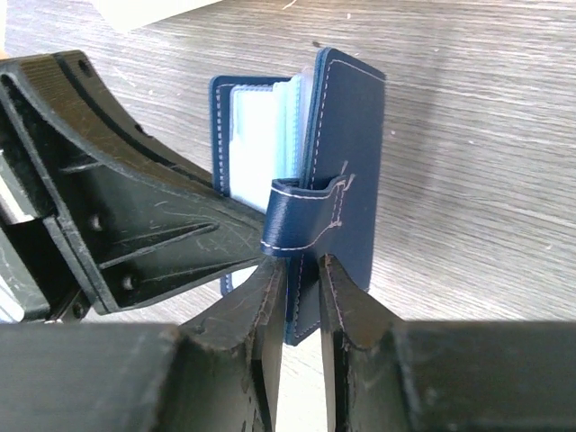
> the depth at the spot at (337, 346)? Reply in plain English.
Approximately 0.076 m.
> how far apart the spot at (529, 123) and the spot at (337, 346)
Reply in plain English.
The distance is about 0.173 m.
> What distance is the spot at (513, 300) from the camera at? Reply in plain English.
The depth is 0.197 m.
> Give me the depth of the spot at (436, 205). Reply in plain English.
Close to 0.216 m.
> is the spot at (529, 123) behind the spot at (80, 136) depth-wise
Yes
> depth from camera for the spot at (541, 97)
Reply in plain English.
The camera is 0.183 m from the spot at (541, 97).
